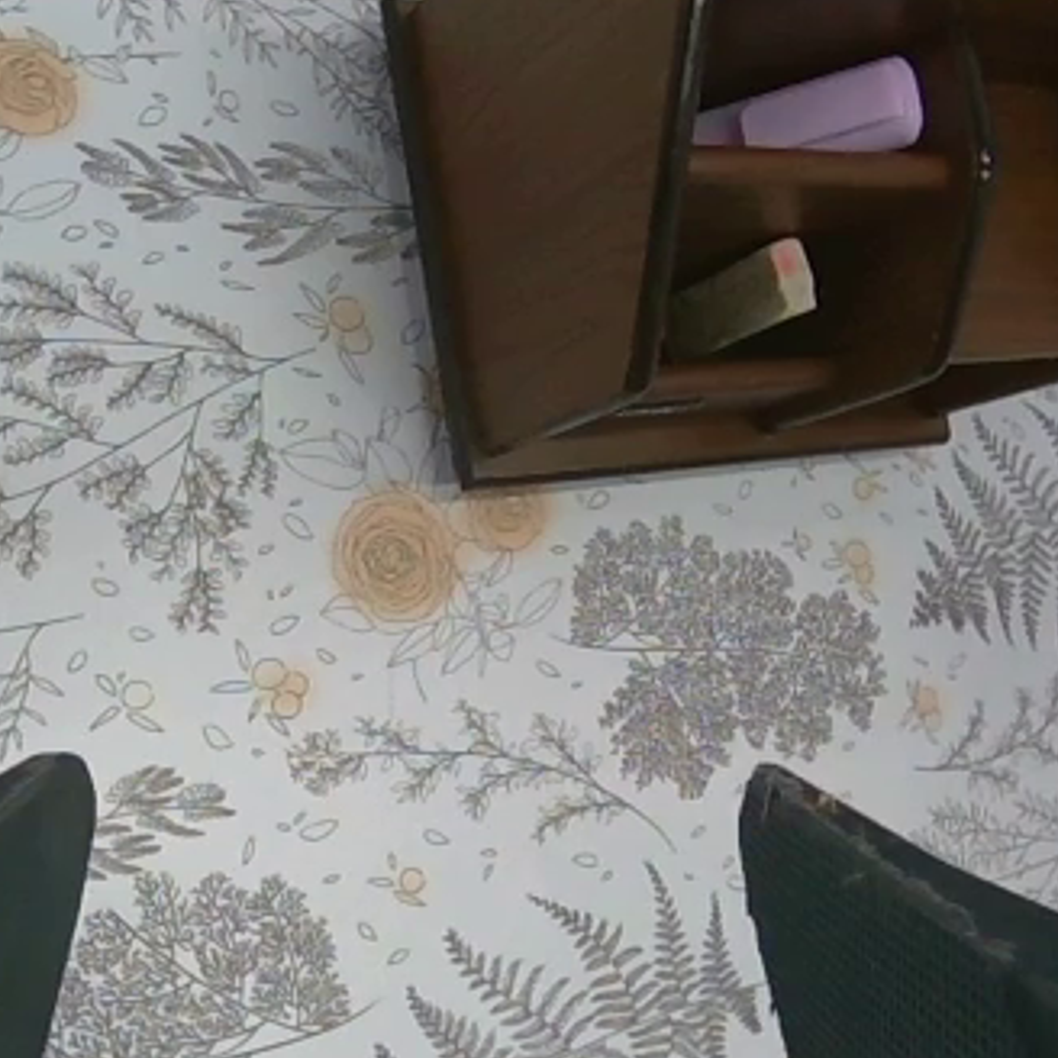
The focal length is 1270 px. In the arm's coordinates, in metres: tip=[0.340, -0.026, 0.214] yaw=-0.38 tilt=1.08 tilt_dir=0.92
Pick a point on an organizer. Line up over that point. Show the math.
Organizer: pixel (556, 204)
Spot straight below the gripper: (71, 798)
Error right in the image ~ 0.096 m
Error up in the image ~ 0.145 m
Image right, in the arm's axes = (cos(yaw), sin(yaw)) = (cos(-0.38), sin(-0.38)) = (0.929, -0.371)
Image up, in the arm's axes = (-sin(yaw), cos(yaw)) = (0.371, 0.929)
Move = error right * image right + error up * image up = 0.096 * (0.929, -0.371) + 0.145 * (0.371, 0.929) = (0.143, 0.099) m
New position = tip + move = (0.340, -0.026) + (0.143, 0.099) = (0.483, 0.073) m
Distance to move = sqrt(0.143**2 + 0.099**2) = 0.174 m
Lined up before the move (within 0.02 m)? 0.174 >= 0.02, so no
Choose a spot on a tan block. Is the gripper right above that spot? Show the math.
Tan block: pixel (743, 295)
Spot straight below the gripper: (71, 798)
Error right in the image ~ 0.170 m
Error up in the image ~ 0.142 m
Image right, in the arm's axes = (cos(yaw), sin(yaw)) = (cos(-0.38), sin(-0.38)) = (0.929, -0.371)
Image up, in the arm's axes = (-sin(yaw), cos(yaw)) = (0.371, 0.929)
Move = error right * image right + error up * image up = 0.170 * (0.929, -0.371) + 0.142 * (0.371, 0.929) = (0.211, 0.069) m
New position = tip + move = (0.340, -0.026) + (0.211, 0.069) = (0.551, 0.043) m
Distance to move = sqrt(0.211**2 + 0.069**2) = 0.222 m
Lined up (within 0.02 m)? 0.222 >= 0.02, so no
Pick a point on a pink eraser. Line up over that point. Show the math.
Pink eraser: pixel (814, 108)
Spot straight below the gripper: (71, 798)
Error right in the image ~ 0.163 m
Error up in the image ~ 0.178 m
Image right, in the arm's axes = (cos(yaw), sin(yaw)) = (cos(-0.38), sin(-0.38)) = (0.929, -0.371)
Image up, in the arm's axes = (-sin(yaw), cos(yaw)) = (0.371, 0.929)
Move = error right * image right + error up * image up = 0.163 * (0.929, -0.371) + 0.178 * (0.371, 0.929) = (0.217, 0.105) m
New position = tip + move = (0.340, -0.026) + (0.217, 0.105) = (0.557, 0.079) m
Distance to move = sqrt(0.217**2 + 0.105**2) = 0.241 m
Lined up before the move (within 0.02 m)? 0.241 >= 0.02, so no
